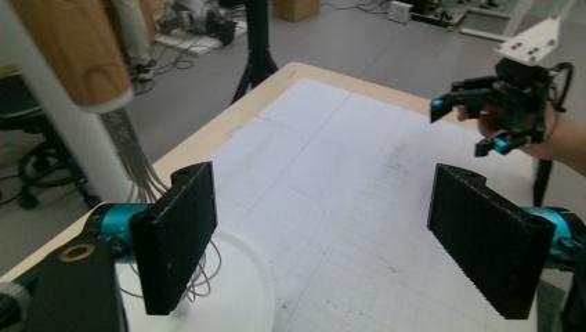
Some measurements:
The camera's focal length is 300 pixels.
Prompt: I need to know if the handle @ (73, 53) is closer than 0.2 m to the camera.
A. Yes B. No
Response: A

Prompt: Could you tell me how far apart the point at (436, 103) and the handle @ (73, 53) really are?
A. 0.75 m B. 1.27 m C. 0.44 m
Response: C

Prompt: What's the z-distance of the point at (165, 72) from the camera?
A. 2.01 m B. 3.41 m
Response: A

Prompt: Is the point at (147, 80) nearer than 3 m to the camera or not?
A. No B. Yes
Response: B

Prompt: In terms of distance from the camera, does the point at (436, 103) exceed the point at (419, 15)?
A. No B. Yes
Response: A

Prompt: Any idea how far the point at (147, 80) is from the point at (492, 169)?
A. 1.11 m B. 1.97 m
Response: B

